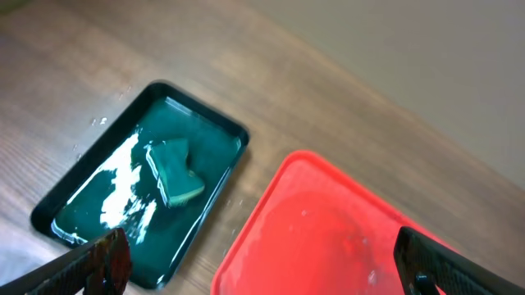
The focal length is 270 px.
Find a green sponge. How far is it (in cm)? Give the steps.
Position in the image: (179, 184)
Opposite edges: (163, 142), (187, 200)
Span in pixels = sqrt((187 - 163)^2 + (200 - 142)^2) = 63 px
Physical span: about 9.6 cm
Distance = focal length * physical span / span in pixels = 270 * 9.6 / 63 = 41.1 cm
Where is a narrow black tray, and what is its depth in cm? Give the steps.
Position in the image: (104, 197)
Opposite edges: (89, 149), (206, 215)
Span in pixels = sqrt((206 - 89)^2 + (215 - 149)^2) = 134 px
Physical span: about 19.0 cm
Distance = focal length * physical span / span in pixels = 270 * 19.0 / 134 = 38.3 cm
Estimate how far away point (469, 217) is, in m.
0.55
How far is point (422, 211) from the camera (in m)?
0.52
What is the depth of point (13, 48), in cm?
42.8
